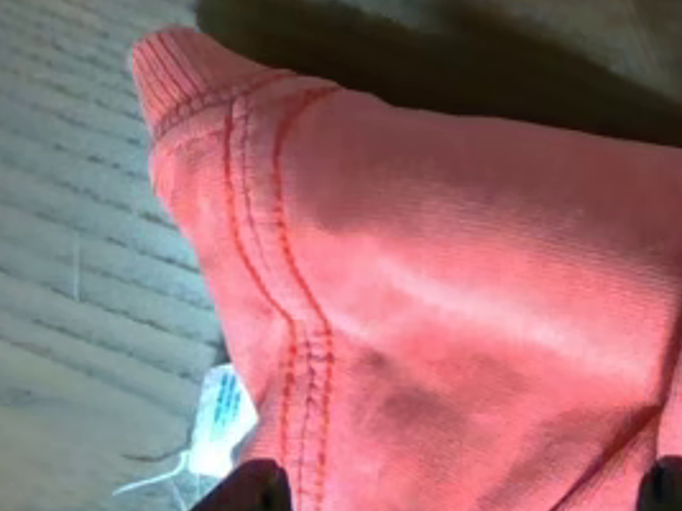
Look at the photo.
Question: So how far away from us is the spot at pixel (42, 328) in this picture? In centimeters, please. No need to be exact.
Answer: 18 cm

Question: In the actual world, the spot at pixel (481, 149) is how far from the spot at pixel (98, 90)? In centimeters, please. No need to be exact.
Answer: 7 cm

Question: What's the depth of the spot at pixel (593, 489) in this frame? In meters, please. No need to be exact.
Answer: 0.14 m

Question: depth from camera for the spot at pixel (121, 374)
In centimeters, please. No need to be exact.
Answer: 18 cm

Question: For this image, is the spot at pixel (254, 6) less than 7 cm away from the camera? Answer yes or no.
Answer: no

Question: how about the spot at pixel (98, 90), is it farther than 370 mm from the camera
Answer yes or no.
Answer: no

